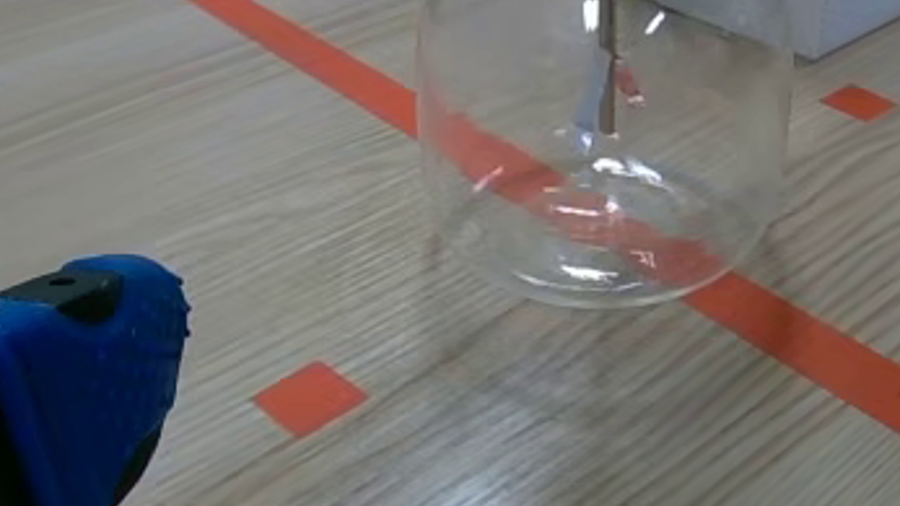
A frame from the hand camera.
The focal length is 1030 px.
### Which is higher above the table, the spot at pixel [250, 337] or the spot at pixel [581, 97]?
The spot at pixel [581, 97]

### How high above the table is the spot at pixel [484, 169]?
4.3 cm

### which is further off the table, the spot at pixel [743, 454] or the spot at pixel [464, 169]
The spot at pixel [464, 169]

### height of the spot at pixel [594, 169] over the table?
4.7 cm

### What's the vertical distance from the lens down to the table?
16.6 cm

